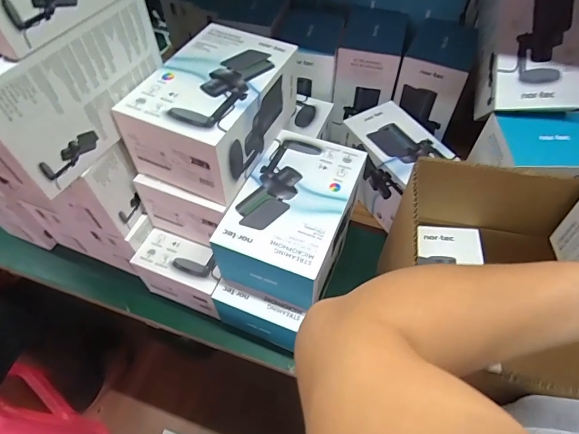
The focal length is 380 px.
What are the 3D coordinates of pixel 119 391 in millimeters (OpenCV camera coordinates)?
(-587, 602, 1332)

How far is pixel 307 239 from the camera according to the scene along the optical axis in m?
0.501

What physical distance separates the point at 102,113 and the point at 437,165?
41.7 centimetres

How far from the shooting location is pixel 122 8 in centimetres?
44.1

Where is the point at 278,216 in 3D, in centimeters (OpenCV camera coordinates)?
(-1.6, -0.1, 52.6)

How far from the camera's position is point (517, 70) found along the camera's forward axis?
55.2 centimetres

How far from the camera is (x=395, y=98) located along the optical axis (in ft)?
2.461

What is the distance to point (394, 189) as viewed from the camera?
0.657 m

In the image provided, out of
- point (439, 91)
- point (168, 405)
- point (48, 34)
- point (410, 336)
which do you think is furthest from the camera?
point (168, 405)

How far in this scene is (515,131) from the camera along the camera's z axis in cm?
56.6

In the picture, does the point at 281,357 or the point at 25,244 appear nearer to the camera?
the point at 281,357

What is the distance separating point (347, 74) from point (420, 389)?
0.660 meters

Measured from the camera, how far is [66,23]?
1.269 feet

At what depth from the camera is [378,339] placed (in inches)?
9.08

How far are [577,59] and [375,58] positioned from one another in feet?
0.982

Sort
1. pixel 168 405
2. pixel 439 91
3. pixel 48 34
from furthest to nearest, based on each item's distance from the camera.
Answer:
1. pixel 168 405
2. pixel 439 91
3. pixel 48 34

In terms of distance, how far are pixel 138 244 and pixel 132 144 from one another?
17.9 cm

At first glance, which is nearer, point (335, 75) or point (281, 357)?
point (281, 357)

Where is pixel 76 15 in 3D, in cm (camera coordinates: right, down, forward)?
(-21.7, -20.7, 39.3)

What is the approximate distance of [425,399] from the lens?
0.173 meters

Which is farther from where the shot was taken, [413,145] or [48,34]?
[413,145]

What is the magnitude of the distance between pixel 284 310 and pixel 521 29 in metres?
0.519

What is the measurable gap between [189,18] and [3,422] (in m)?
1.062
